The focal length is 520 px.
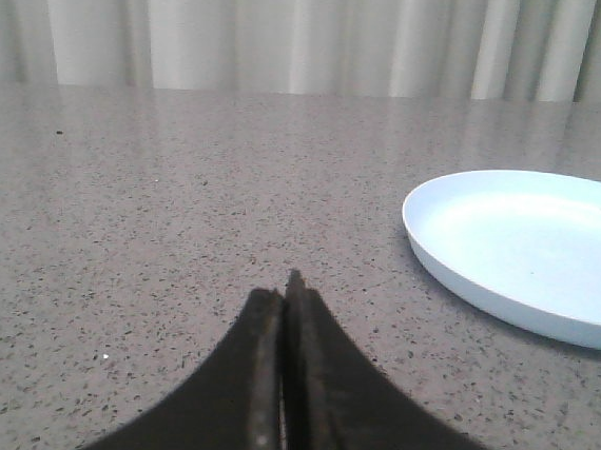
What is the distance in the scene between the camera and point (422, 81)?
687 millimetres

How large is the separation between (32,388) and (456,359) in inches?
6.85

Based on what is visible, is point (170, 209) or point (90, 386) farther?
point (170, 209)

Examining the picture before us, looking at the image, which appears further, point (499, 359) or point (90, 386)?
point (499, 359)

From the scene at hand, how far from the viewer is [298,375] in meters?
0.09

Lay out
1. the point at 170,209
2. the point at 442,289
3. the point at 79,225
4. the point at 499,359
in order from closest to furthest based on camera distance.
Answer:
the point at 499,359, the point at 442,289, the point at 79,225, the point at 170,209

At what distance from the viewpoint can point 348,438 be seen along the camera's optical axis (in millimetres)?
65

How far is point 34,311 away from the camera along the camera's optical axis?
0.807 ft

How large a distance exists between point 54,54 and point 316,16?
34.6cm

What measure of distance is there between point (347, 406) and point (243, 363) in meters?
0.02

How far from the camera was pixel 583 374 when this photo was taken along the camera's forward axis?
225mm

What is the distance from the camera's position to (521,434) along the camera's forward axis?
19.4cm

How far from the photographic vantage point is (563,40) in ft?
2.16

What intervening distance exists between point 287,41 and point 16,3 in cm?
35.1

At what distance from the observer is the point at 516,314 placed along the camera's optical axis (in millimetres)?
241

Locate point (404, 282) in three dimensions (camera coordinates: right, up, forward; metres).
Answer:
(0.056, -0.031, 0.282)

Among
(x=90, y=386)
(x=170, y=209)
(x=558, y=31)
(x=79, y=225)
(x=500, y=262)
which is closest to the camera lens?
(x=90, y=386)

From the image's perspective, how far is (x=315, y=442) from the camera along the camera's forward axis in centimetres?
7.2

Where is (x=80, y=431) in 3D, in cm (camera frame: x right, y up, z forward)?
(-7.8, -7.3, 18.6)

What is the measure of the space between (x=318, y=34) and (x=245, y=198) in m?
0.37

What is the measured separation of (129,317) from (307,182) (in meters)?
0.20

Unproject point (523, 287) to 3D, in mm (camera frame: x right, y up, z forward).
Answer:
(119, -33, 283)

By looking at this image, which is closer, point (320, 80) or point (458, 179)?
point (458, 179)
